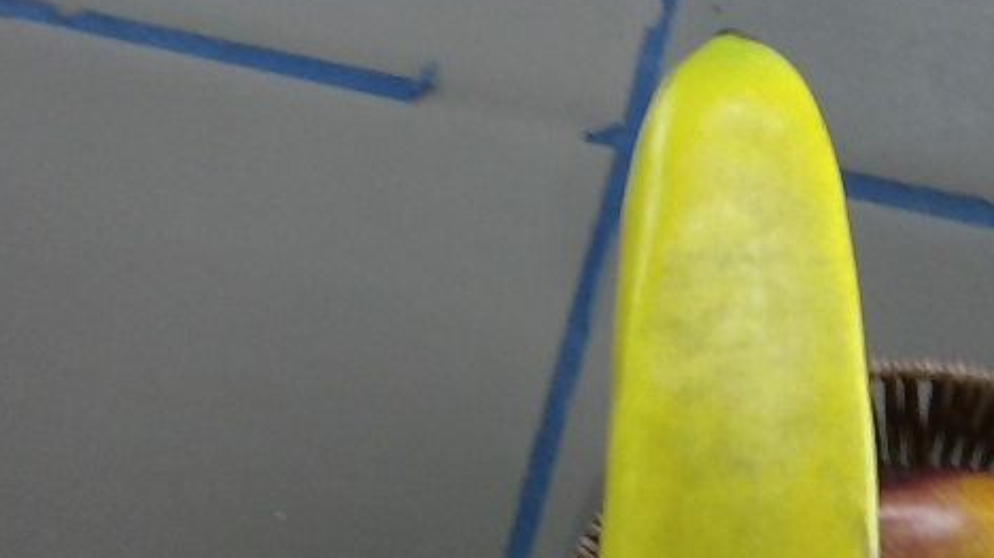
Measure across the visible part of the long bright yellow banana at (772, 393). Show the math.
True size ≈ 3.6 cm
Endpoints: (614, 393), (867, 393)
Size in pixels = 867 - 614 = 253 px
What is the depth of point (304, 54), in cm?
41.3
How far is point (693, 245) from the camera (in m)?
0.148
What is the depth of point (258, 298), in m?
0.398
